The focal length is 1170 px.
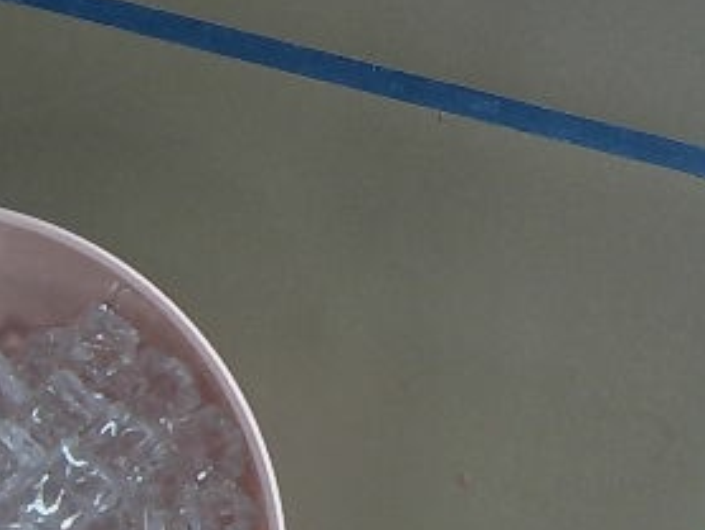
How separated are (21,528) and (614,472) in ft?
0.623

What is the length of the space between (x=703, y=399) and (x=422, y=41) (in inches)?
6.24

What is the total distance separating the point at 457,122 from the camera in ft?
1.343

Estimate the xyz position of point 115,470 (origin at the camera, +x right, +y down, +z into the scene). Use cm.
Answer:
(-7.2, 6.3, 37.0)

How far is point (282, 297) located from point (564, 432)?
0.108 m

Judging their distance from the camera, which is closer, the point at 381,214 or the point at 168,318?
the point at 168,318

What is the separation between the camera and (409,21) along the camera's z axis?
414mm

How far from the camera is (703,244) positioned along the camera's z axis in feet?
1.299

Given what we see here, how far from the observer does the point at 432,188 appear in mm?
408

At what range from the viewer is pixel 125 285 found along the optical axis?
338 mm

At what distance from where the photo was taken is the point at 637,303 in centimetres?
39.7

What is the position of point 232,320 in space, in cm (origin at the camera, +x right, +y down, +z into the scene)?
(-4.1, 1.9, 41.2)

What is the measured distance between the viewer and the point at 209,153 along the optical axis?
41.8cm

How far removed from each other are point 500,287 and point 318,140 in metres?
0.082

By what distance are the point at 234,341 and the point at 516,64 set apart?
13.7 cm

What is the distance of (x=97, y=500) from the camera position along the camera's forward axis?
36.8 centimetres

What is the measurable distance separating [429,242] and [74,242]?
132 millimetres

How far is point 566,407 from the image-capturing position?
1.301 ft

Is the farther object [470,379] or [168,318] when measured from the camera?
[470,379]

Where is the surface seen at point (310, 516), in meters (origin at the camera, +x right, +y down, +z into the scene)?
(-0.014, 0.086, 0.404)

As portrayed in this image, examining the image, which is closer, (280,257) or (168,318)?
(168,318)
